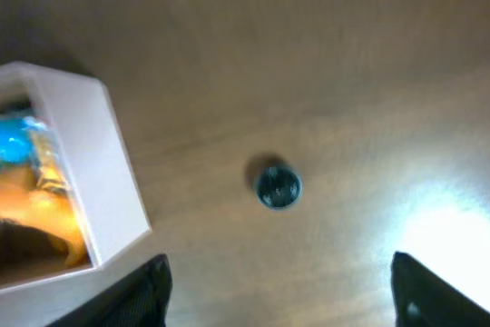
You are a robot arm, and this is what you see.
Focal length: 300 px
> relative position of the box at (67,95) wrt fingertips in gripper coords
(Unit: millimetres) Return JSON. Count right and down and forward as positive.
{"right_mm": -194, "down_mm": -14, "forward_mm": 201}
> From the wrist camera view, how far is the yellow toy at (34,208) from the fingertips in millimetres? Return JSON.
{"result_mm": 303}
